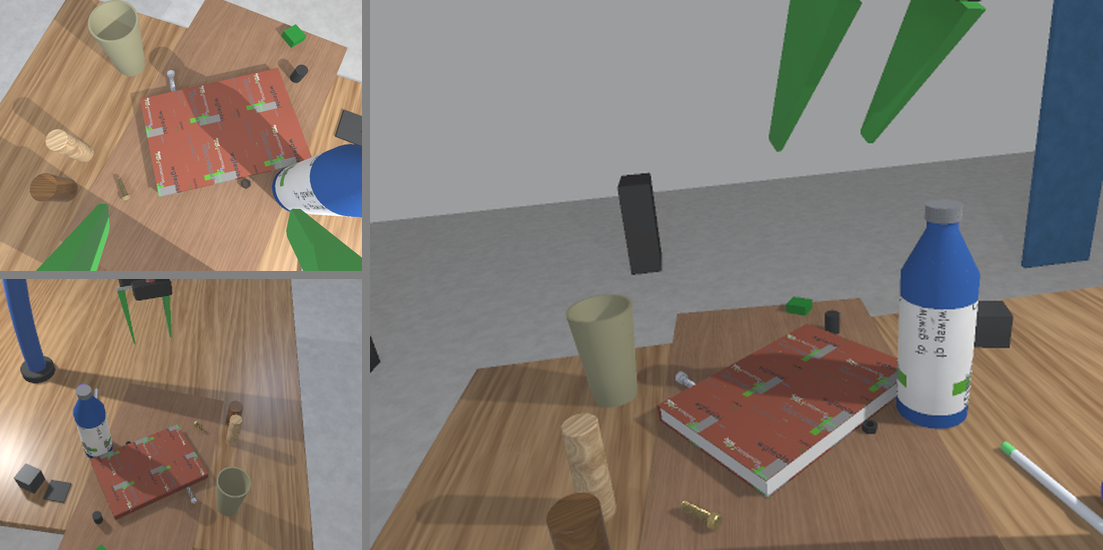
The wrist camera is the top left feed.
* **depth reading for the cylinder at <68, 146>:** 32.0 centimeters
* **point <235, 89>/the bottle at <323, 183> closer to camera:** The bottle at <323, 183>
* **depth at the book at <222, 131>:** 37.8 centimeters
